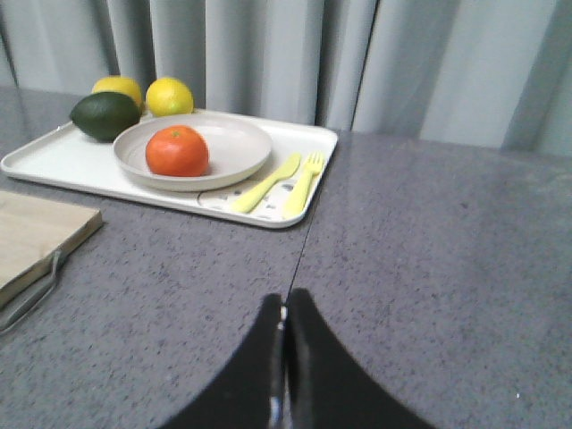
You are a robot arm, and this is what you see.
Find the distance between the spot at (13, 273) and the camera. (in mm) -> About 359 millimetres
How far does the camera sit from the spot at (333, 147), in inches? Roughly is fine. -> About 24 inches
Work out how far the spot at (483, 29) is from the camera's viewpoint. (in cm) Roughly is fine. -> About 62 centimetres
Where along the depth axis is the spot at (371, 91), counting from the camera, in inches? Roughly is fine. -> About 27 inches
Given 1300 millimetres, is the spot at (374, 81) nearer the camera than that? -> Yep
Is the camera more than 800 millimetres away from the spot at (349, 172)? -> Nope
